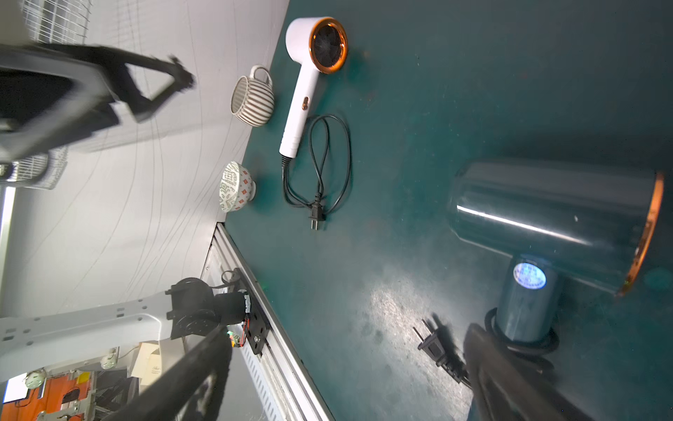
Could you estimate how far the hair dryer at pixel [316, 42] is from the fingertips of the gripper? Answer: 44.0 cm
